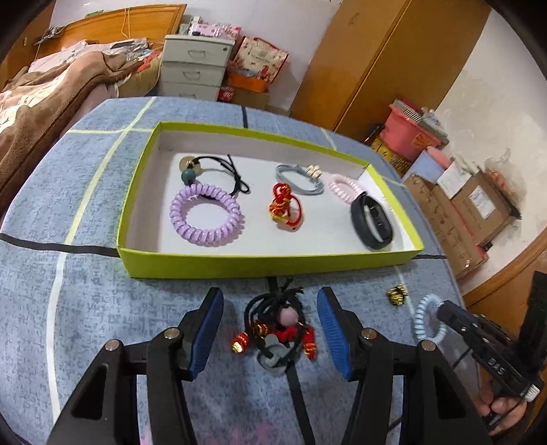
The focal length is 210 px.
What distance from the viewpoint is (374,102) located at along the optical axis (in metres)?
0.88

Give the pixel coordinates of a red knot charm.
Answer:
(285,210)

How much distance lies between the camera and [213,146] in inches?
8.25

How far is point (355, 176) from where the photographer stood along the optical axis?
292 millimetres

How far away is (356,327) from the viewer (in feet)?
0.26

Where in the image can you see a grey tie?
[300,179]

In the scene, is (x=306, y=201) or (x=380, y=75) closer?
(x=306, y=201)

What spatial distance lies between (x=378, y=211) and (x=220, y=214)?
0.18 meters

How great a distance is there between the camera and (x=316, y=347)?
4.81 inches

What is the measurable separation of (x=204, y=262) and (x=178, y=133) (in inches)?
5.91

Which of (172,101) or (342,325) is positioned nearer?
(342,325)

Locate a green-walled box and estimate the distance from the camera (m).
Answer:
(272, 267), 0.130 m

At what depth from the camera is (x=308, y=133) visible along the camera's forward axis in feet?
1.11

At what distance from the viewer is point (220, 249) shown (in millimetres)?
146

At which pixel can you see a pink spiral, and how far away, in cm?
(345, 187), 26.5 cm

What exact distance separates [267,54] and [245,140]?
1432 mm

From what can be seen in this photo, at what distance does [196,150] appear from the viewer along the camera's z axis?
0.676 feet

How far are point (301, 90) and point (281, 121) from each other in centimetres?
145.1

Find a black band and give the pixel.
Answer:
(371, 222)

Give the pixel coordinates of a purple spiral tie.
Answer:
[206,218]

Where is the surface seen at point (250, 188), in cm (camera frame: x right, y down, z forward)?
(-2.2, -3.2, 19.7)

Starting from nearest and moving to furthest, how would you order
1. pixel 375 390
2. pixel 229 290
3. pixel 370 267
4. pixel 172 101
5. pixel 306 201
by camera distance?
pixel 375 390 < pixel 229 290 < pixel 370 267 < pixel 306 201 < pixel 172 101

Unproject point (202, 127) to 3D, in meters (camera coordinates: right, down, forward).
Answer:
(-0.071, -0.097, 0.194)
